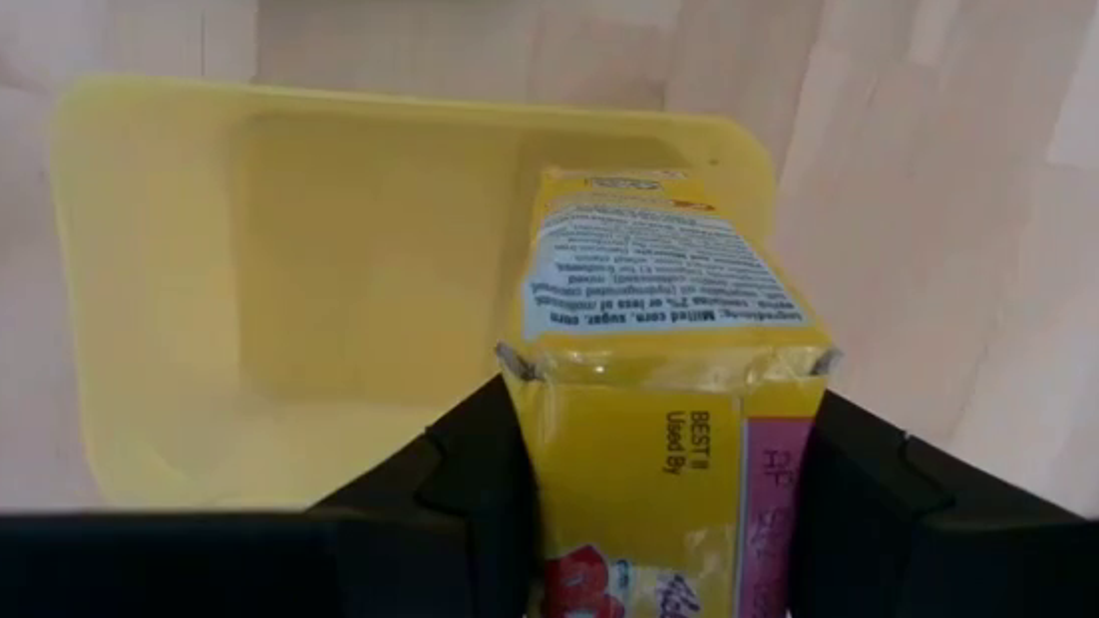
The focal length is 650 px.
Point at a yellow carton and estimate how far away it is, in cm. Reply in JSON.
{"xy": [665, 351], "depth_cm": 7.2}
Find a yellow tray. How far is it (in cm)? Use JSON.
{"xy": [294, 222], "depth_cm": 23.5}
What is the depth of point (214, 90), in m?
0.224
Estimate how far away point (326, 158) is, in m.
0.230
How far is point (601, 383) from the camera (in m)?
0.072
